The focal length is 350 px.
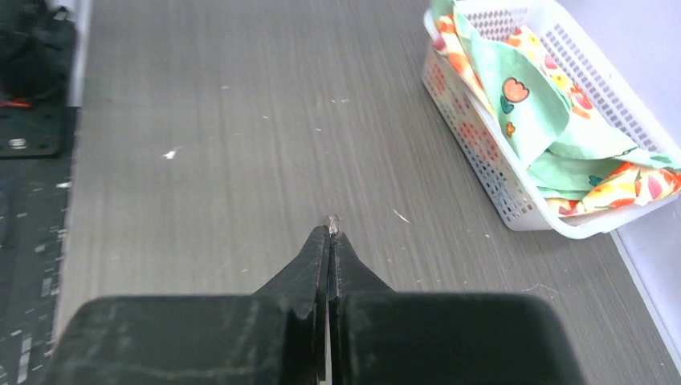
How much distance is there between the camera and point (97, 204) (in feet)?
1.214

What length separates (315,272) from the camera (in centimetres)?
9.6

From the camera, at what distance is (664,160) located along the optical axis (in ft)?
1.387

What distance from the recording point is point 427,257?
430mm

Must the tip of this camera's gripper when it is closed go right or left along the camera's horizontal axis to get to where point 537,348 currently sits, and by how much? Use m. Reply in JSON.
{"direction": "right", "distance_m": 0.022}

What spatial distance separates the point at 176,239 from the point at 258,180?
0.113 meters

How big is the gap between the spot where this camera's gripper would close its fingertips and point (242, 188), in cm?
28.7

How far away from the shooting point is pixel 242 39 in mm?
506

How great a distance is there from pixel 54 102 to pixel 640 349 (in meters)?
0.784

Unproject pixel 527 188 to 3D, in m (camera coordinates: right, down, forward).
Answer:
(0.211, -0.009, 0.381)

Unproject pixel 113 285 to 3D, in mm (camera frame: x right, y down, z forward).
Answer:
(-222, 89, 342)

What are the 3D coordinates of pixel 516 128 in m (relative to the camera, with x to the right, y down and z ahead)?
(0.208, -0.079, 0.398)

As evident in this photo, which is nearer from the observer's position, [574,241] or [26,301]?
[26,301]

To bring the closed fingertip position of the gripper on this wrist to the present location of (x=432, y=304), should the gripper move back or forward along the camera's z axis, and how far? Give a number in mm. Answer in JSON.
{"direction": "back", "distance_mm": 115}

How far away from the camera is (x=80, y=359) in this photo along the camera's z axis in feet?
0.102

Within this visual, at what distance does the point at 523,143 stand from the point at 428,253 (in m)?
0.170

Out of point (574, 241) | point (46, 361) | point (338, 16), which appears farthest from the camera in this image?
point (338, 16)

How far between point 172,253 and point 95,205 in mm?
97

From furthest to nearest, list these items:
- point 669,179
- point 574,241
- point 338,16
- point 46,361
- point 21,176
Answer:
1. point 338,16
2. point 574,241
3. point 669,179
4. point 21,176
5. point 46,361

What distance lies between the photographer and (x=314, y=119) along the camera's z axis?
476 mm

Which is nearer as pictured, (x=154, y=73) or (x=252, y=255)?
(x=252, y=255)

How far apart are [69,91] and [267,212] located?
281mm

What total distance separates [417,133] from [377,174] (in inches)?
3.95

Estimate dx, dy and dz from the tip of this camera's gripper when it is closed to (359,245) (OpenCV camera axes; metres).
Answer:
(0.031, 0.041, 0.267)

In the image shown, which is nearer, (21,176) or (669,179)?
(21,176)

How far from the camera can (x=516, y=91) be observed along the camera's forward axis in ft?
1.305

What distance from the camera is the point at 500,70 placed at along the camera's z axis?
1.312 ft
